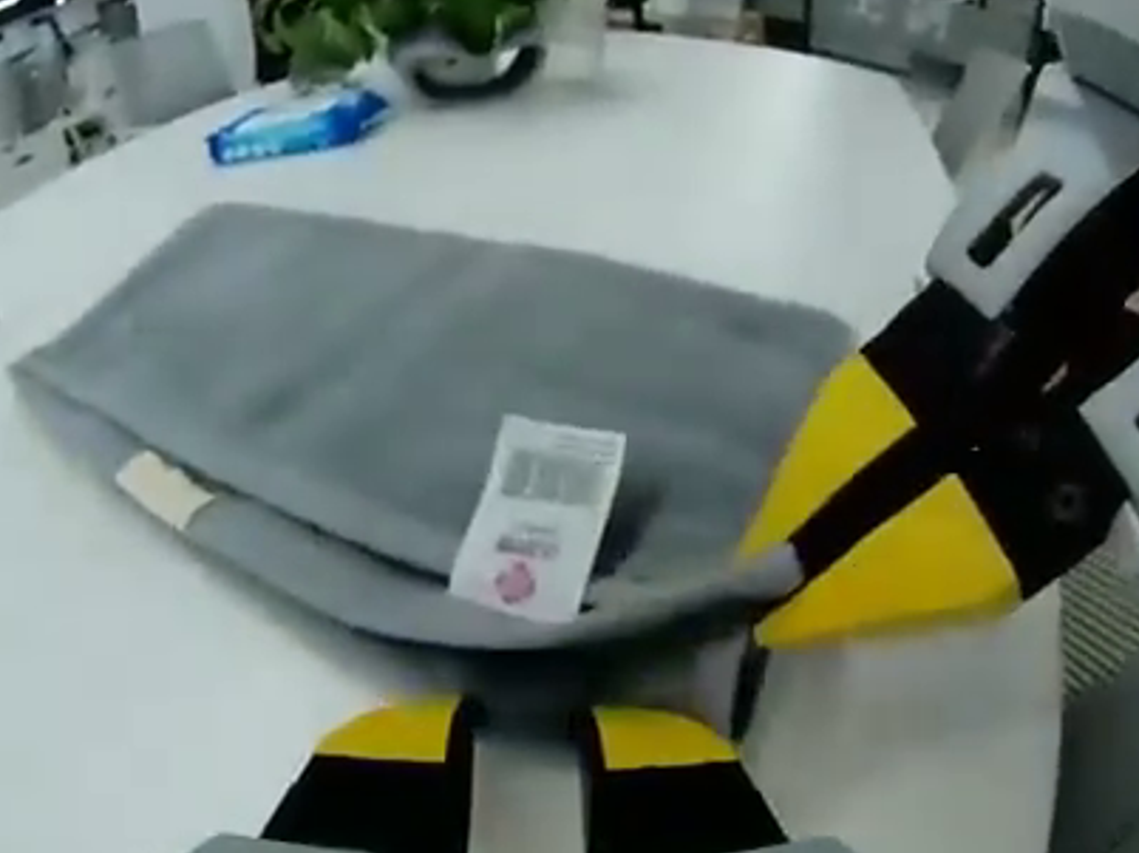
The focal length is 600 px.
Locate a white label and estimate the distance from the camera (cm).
(539, 520), 14.2 cm
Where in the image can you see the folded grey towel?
(409, 372)
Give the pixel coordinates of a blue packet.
(301, 126)
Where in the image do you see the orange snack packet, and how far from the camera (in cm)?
no orange snack packet visible
